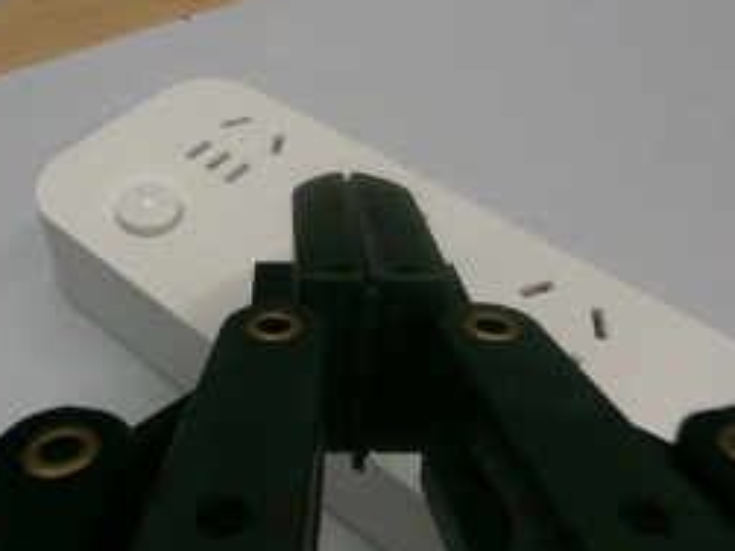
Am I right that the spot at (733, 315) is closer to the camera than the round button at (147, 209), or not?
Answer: nope
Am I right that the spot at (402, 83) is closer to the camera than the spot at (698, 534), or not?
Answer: nope
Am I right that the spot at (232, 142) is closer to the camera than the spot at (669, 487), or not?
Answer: nope
